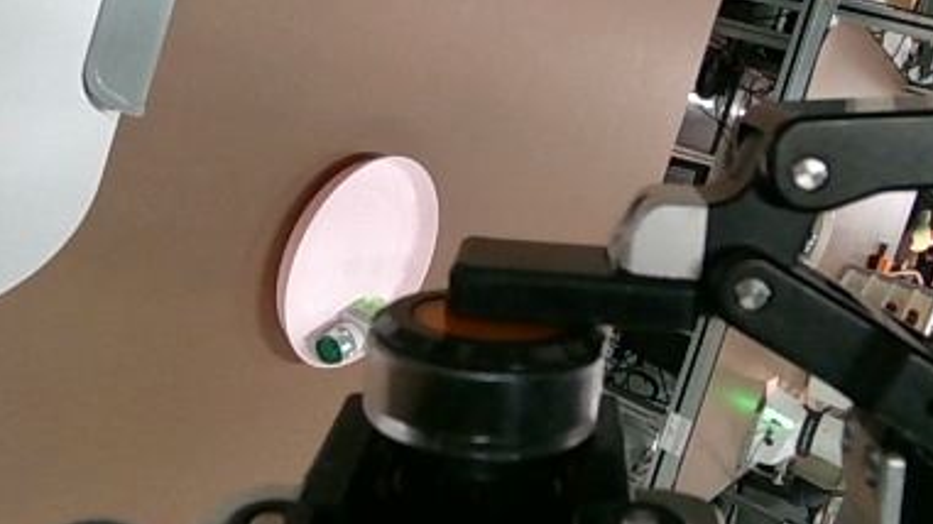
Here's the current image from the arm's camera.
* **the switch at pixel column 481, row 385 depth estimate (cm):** 12.8
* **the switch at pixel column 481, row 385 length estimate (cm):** 3.5
